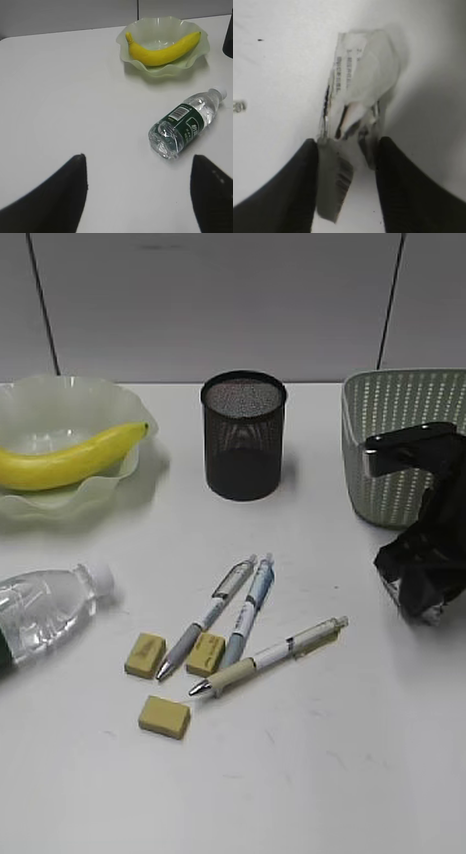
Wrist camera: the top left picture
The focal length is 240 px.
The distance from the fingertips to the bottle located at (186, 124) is 269 millimetres.
